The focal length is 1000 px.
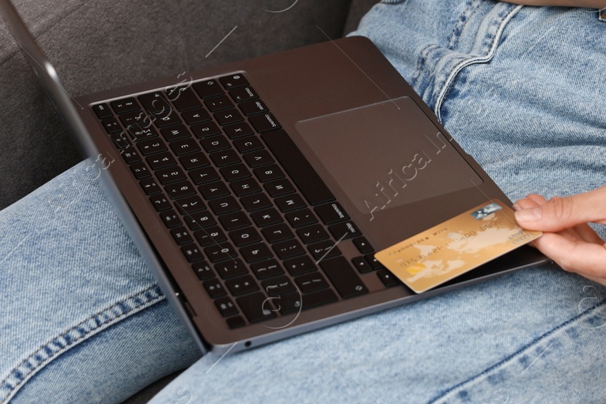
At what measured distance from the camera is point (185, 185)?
79 centimetres

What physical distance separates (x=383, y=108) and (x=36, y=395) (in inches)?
13.7

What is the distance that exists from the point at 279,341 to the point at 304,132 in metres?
0.21

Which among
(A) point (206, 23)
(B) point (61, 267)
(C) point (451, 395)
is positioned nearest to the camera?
(C) point (451, 395)

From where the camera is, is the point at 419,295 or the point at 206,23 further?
the point at 206,23

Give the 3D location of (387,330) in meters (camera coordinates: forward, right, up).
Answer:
(0.69, 0.06, -0.09)

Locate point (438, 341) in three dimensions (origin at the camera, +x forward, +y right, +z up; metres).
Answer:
(0.68, 0.09, -0.09)

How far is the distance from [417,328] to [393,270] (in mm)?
47

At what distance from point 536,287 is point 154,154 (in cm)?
32

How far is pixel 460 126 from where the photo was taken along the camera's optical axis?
830mm

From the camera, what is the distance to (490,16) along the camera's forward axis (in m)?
0.86

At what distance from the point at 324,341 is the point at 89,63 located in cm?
42

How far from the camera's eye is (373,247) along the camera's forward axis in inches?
28.9

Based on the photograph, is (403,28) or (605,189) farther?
(403,28)

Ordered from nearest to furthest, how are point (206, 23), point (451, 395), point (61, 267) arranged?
point (451, 395) → point (61, 267) → point (206, 23)

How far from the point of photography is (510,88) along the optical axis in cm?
80

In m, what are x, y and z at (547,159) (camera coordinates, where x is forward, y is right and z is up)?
(0.79, 0.20, 0.03)

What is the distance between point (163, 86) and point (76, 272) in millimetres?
185

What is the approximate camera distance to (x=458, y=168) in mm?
772

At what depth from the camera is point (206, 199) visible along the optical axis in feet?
2.56

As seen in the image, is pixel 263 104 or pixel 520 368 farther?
pixel 263 104

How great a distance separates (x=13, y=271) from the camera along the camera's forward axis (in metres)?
0.79

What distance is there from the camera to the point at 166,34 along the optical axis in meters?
1.02
